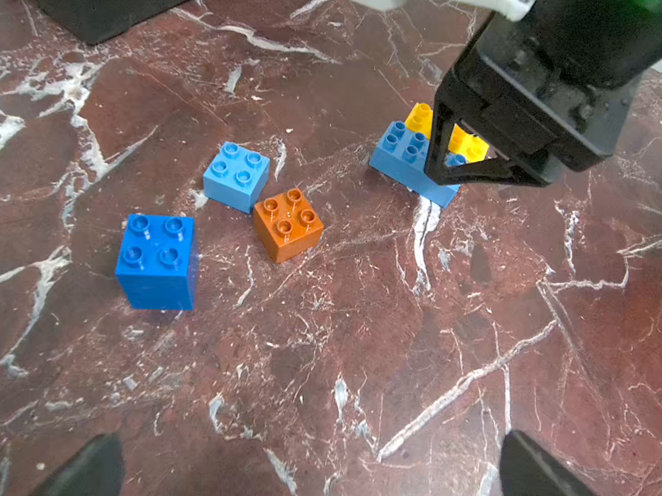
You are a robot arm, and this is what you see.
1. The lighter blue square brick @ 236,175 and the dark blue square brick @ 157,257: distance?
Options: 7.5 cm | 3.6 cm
7.5 cm
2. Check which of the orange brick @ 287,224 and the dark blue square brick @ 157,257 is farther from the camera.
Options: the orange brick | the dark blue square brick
the orange brick
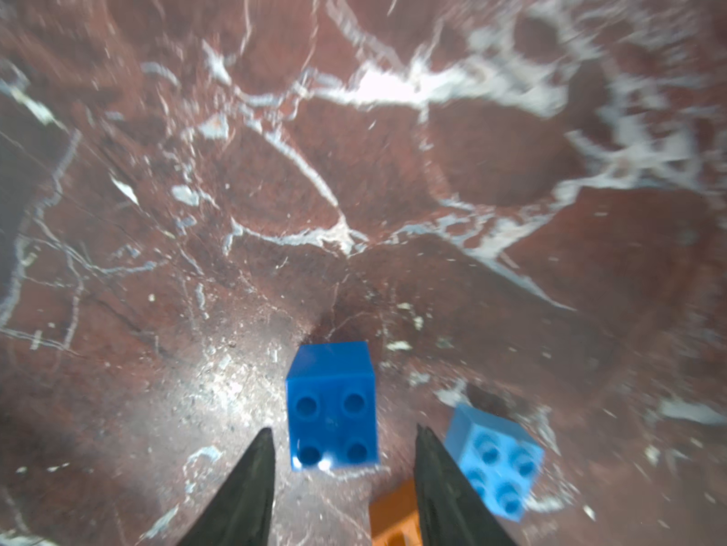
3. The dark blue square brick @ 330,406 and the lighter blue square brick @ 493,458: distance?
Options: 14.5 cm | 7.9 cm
7.9 cm
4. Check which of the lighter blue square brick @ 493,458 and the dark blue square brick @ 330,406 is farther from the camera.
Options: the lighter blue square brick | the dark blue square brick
the lighter blue square brick
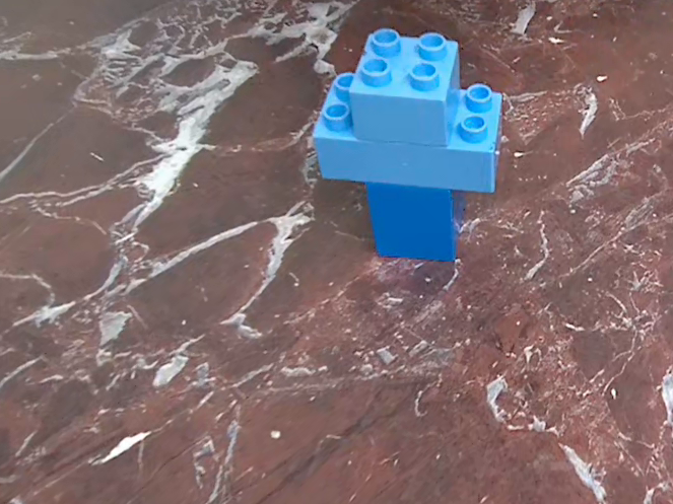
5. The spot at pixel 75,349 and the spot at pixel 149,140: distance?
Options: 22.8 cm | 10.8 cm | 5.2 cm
10.8 cm
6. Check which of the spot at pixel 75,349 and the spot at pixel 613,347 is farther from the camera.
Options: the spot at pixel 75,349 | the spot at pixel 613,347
the spot at pixel 75,349
